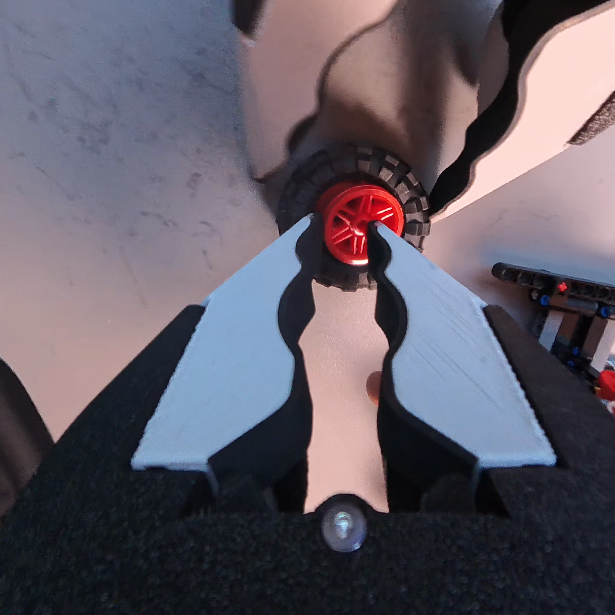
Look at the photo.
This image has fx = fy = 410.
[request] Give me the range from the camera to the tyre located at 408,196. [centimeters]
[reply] 14.4
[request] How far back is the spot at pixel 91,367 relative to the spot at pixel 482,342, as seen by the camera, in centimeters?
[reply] 11.3
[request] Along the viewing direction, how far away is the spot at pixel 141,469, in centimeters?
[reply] 6.8
